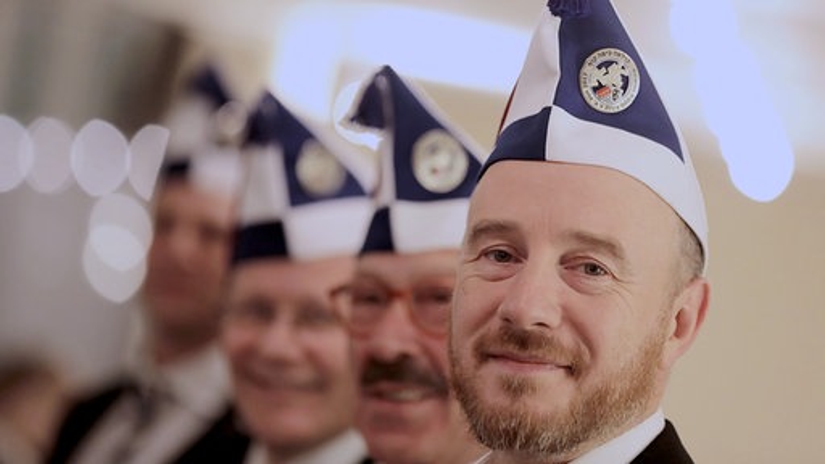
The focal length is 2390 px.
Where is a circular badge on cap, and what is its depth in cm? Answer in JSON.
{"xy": [609, 81], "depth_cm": 218.7}
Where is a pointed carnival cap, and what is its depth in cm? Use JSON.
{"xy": [414, 168], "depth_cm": 251.2}
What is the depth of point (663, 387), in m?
2.184
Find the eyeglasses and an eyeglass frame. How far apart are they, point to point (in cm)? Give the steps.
Eyeglasses: pixel (382, 298), depth ≈ 253.3 cm
Eyeglass frame: pixel (387, 306), depth ≈ 252.5 cm
Gap across the image ≈ 1.0 cm
Depth gap = 253.3 - 252.5 = 0.8 cm
Total distance = √(gap across the image² + depth gap²) = √(1.0² + 0.8²) = 1.3 cm
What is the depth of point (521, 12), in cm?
261.2
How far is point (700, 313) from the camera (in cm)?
217.9
